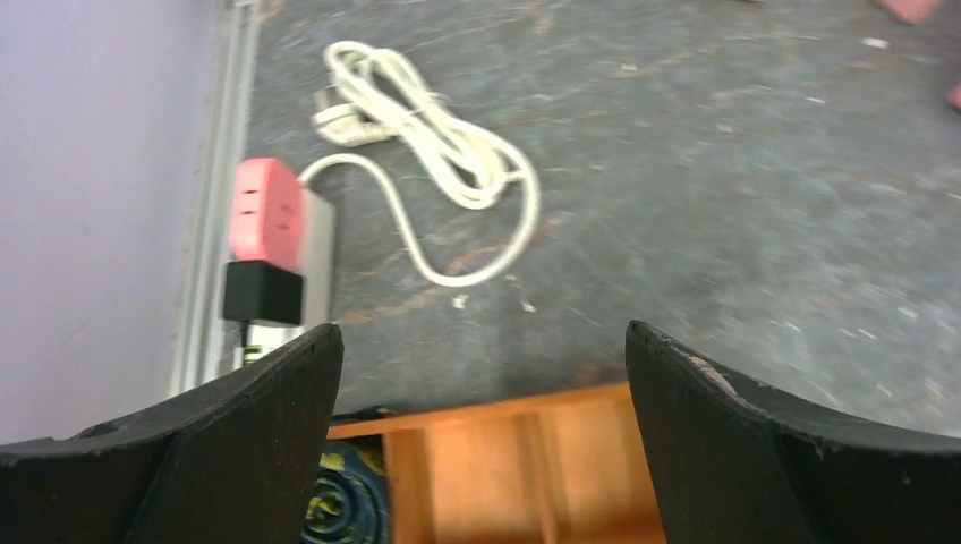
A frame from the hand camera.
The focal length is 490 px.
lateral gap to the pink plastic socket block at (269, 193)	left 5.0 inches
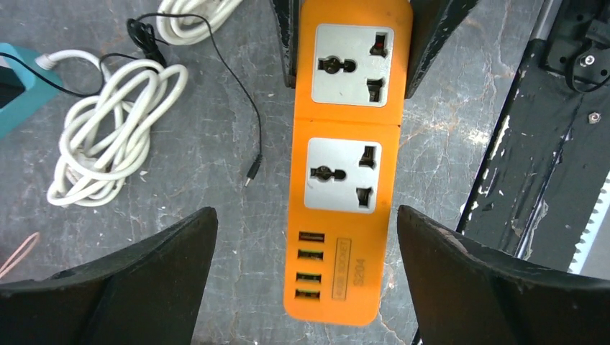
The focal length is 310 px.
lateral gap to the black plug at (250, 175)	left 2.2 inches
